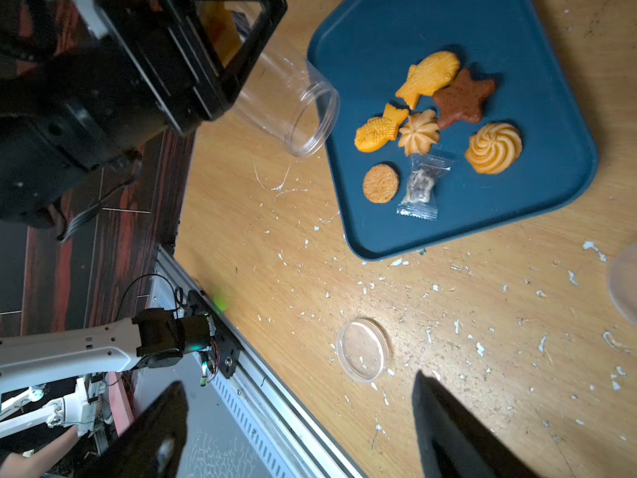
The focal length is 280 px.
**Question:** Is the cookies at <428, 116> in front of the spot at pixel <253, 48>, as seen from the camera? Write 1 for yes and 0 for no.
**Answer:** 0

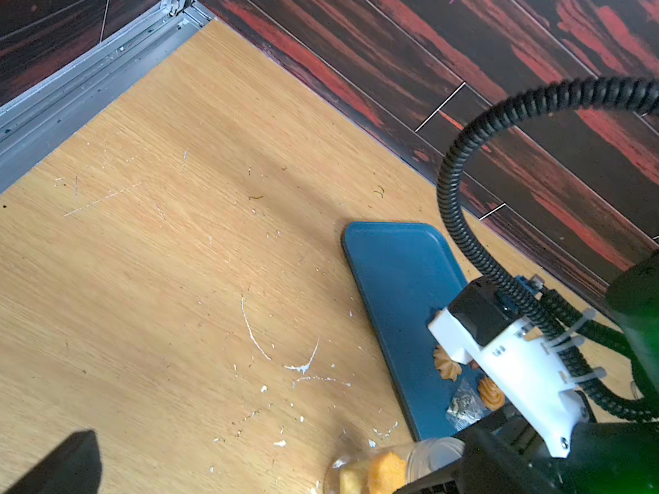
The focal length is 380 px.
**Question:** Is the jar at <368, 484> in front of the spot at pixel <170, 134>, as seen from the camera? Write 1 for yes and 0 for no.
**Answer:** 1

